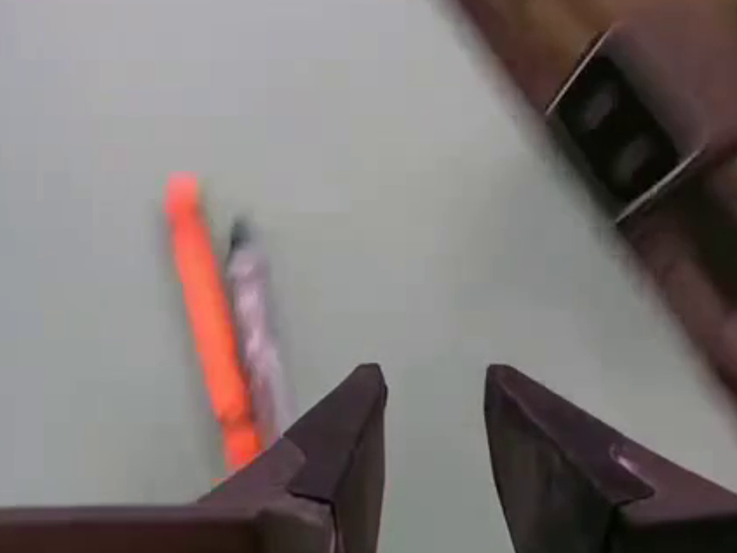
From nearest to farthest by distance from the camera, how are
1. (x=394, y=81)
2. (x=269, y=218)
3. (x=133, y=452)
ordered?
(x=133, y=452) < (x=269, y=218) < (x=394, y=81)

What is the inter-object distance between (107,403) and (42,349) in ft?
0.089

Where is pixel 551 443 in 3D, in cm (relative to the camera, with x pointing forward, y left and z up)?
(7.2, -2.4, -2.2)

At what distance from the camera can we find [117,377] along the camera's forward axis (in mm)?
176

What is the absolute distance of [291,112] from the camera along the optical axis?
8.94 inches

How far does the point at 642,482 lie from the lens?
6.1 cm

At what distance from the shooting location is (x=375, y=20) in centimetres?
25.0

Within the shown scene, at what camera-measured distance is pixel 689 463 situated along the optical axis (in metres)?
0.191

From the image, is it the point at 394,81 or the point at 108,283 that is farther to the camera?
the point at 394,81

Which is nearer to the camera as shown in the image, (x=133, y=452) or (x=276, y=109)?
(x=133, y=452)

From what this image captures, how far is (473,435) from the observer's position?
7.27 inches

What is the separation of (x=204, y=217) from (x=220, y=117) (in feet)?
0.151

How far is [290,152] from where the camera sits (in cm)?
22.0

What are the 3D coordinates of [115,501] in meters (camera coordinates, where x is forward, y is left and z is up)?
(0.162, 0.073, -0.065)

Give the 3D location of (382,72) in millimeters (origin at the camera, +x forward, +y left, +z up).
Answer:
(241, -6, 86)

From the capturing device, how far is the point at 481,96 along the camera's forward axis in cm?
24.2

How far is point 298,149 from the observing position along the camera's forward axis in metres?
0.221

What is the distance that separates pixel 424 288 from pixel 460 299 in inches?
0.55

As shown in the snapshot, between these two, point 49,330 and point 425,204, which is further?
point 425,204

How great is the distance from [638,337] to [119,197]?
19.6 cm

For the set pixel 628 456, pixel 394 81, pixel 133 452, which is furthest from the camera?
pixel 394 81

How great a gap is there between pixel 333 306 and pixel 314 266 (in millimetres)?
17

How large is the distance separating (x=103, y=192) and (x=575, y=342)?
0.177 metres
